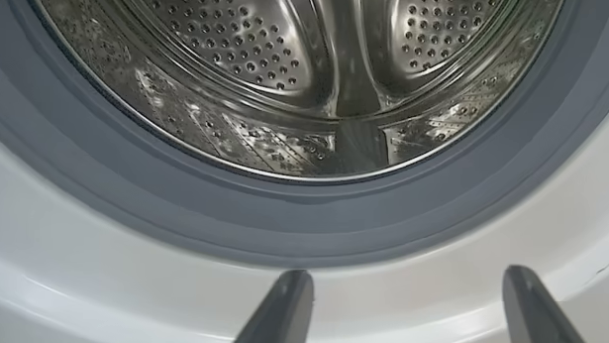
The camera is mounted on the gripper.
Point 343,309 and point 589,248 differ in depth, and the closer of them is point 589,248.
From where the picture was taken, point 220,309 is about 344 millimetres away.
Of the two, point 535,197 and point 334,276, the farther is point 334,276.
